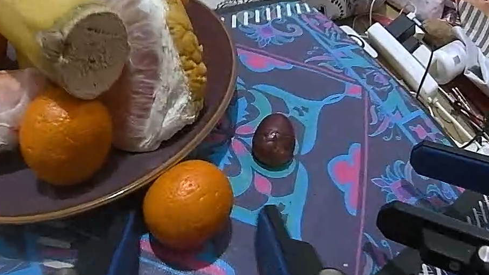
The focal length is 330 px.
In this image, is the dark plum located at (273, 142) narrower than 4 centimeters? Yes.
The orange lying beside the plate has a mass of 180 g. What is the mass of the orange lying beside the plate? Its mass is 180 g.
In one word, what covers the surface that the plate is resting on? Tablecloth
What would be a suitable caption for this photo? A plate of fruit sits on a patterned cloth, with more fruit lying beside it.
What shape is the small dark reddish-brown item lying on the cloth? It is oval, rather like an egg.
